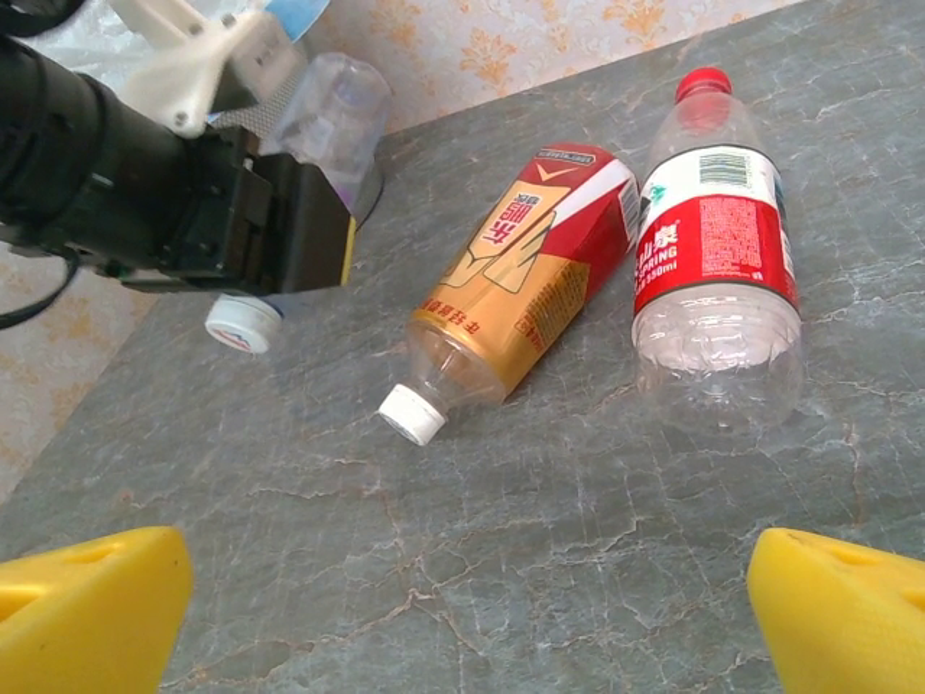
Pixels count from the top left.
Operator: Suppose the frame were flipped horizontally; would the white cap @ (406, 411) then be rightward of the red-labelled bottle @ (717, 311)?
A) yes
B) no
Robot: A)
Operator: A robot computes the horizontal offset from the white cap @ (406, 411) to the red-labelled bottle @ (717, 311) in image pixels, with x increasing rightward. Is that offset negative or positive?
A) positive
B) negative
Robot: A)
Operator: Is this statement true or false: the white cap @ (406, 411) is smaller than the red-labelled bottle @ (717, 311) in real life?
A) false
B) true
Robot: B)
